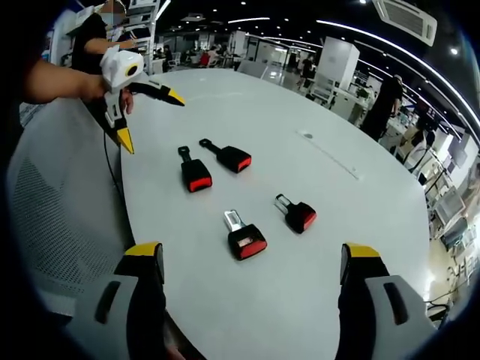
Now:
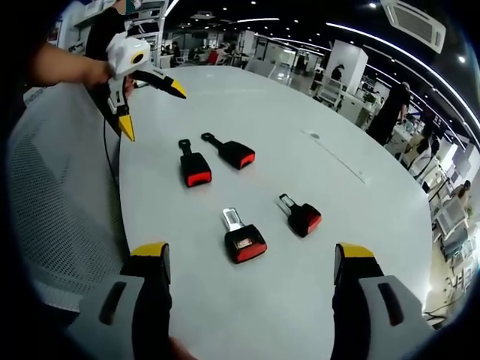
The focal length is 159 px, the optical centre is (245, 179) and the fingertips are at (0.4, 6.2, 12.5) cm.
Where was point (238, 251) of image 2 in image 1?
[241, 249]
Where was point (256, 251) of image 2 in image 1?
[257, 248]
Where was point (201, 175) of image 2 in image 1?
[202, 180]
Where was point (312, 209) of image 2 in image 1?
[307, 207]
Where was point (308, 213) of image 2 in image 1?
[303, 211]
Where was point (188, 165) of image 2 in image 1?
[189, 171]
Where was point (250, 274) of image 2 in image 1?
[252, 271]
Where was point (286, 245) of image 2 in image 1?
[285, 241]
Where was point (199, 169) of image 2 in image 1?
[200, 174]
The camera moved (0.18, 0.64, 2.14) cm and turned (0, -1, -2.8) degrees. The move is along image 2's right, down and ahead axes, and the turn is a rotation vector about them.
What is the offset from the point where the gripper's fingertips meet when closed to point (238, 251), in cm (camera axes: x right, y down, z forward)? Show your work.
Match in image 1: (241, 249)
Lens distortion: small
With the camera's turn undone = (241, 249) rotated by (0, 1, 2.8) degrees = (240, 249)
Parallax in x = 240 - 238 = 2 px, too small to triangulate
Depth ≈ 20.2 cm
Right of the camera ≈ -0.9 cm
Down from the camera ≈ 9.9 cm
From the fingertips = (right, down, depth) - fingertips = (-0.9, 9.9, 20.2) - (0.4, 6.2, 12.5) = (-1.3, 3.7, 7.7) cm
Would the fingertips close on that exact spot? no
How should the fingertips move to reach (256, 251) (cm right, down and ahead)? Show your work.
Match in image 1: (257, 248)
Lens distortion: small
With the camera's turn undone = (257, 248) rotated by (0, 1, 2.8) degrees = (256, 249)
Parallax in y = 249 - 251 = -2 px, too small to triangulate
Depth ≈ 21.3 cm
Right of the camera ≈ 1.5 cm
Down from the camera ≈ 10.4 cm
From the fingertips = (right, down, depth) - fingertips = (1.5, 10.4, 21.3) - (0.4, 6.2, 12.5) = (1.1, 4.2, 8.8) cm
Would the fingertips close on that exact spot? no
